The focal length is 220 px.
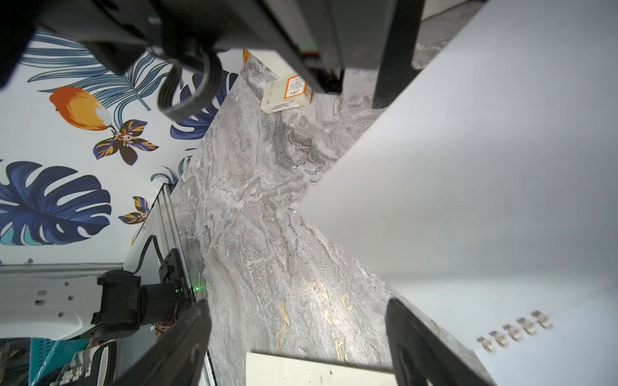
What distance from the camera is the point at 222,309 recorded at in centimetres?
35.0

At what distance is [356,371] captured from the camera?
21.1 cm

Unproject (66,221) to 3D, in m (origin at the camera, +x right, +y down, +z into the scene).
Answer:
(-0.553, 0.072, 0.511)

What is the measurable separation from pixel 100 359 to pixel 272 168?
636mm

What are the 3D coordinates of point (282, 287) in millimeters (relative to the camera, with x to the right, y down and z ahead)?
(-24, 122, 289)

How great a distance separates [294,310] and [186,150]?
47.6cm

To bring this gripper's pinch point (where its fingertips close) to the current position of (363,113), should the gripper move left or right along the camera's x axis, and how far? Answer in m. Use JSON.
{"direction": "right", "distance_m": 0.078}

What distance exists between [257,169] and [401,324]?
1.050 ft

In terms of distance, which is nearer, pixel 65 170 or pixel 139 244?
pixel 65 170

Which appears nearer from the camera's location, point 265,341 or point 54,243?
point 265,341

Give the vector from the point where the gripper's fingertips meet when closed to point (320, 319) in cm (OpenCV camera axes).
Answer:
(2.3, 8.8, 15.2)

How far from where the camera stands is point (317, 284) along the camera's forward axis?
259 mm

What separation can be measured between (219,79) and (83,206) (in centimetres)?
65.6

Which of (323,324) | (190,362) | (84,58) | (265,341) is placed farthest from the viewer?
(84,58)

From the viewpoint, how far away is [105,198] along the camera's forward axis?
0.529 m

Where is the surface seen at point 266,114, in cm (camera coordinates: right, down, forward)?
(-6.0, -12.6, 38.9)

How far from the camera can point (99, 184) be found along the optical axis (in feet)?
1.657

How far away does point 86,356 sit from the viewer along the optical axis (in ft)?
1.873

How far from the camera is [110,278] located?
0.334 m

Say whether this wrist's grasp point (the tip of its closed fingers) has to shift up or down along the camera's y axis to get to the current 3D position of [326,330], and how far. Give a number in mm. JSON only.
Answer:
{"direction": "down", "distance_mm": 97}

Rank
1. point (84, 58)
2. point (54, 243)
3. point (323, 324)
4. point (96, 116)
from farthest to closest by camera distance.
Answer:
point (54, 243)
point (96, 116)
point (84, 58)
point (323, 324)

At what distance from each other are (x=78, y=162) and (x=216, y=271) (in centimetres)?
38.2

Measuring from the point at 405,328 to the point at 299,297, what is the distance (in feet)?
0.688

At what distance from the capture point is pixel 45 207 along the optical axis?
1.550 ft

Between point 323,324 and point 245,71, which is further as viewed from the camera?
point 245,71

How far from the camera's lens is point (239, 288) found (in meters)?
0.337

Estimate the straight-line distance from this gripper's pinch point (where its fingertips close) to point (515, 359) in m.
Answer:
0.173
